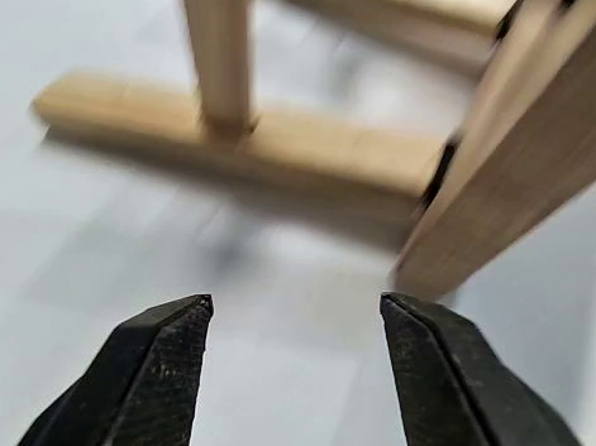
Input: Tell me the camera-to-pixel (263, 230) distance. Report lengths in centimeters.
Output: I'd say 20 cm.
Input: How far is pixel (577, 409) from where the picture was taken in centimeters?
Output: Around 15 cm.
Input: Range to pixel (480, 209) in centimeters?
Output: 13 cm from the camera.
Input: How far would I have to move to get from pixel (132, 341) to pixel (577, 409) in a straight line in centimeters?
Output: Close to 18 cm.
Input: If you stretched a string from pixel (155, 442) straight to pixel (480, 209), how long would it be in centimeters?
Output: Around 12 cm.
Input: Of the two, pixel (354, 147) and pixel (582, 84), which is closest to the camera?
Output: Pretty sure it's pixel (582, 84).
